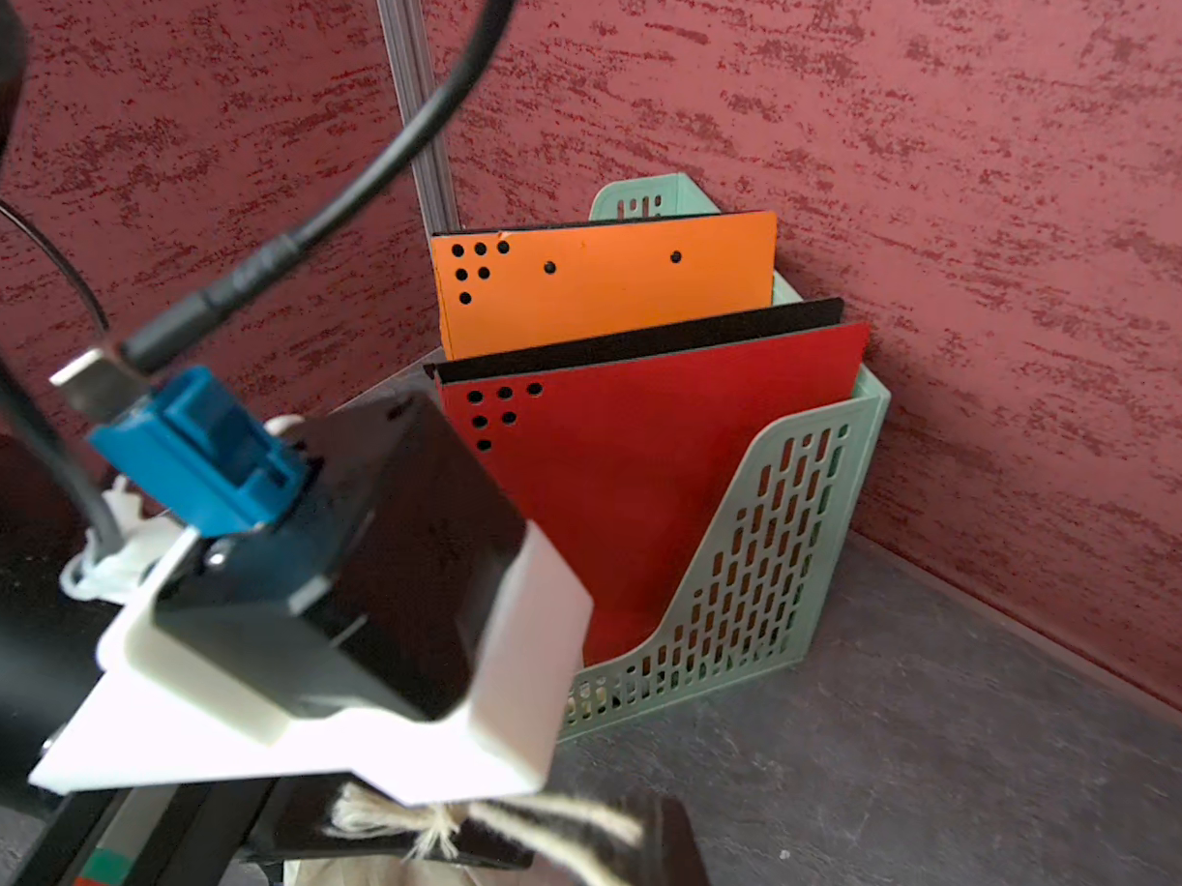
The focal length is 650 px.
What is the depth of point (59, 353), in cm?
60.0
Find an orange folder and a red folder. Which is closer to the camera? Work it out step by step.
Orange folder: pixel (602, 280), depth ~ 44.8 cm
Red folder: pixel (650, 482), depth ~ 38.6 cm
Comparison: 38.6 < 44.8
Closer to the camera: red folder
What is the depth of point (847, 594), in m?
0.614
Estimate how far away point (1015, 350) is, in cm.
49.0
